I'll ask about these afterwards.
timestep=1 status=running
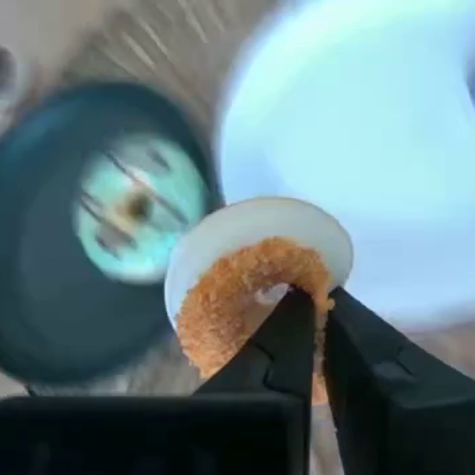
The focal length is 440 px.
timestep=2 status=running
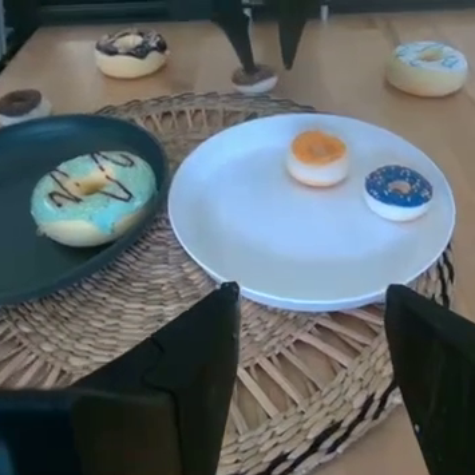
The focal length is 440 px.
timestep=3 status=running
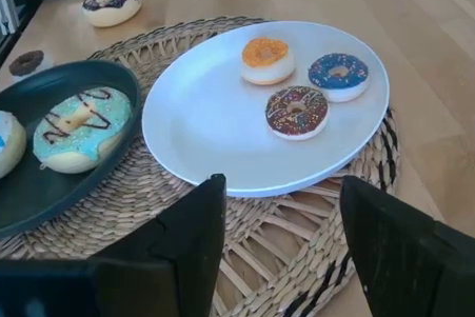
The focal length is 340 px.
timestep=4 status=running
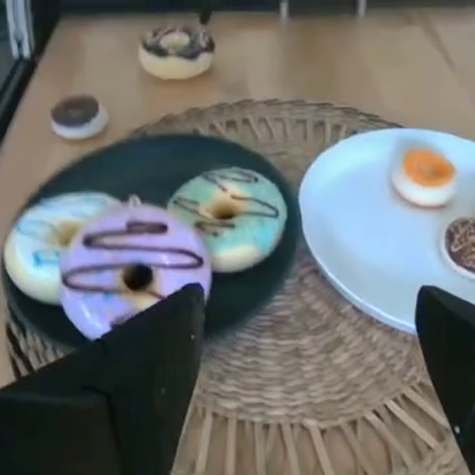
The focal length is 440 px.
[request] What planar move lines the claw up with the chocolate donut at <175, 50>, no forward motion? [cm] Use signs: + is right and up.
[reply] [-11.6, 8.2]
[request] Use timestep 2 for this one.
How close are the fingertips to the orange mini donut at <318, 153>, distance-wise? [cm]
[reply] 23.6
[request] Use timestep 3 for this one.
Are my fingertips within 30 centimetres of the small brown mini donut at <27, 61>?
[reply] no
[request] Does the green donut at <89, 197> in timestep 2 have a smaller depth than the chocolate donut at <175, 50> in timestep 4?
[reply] yes
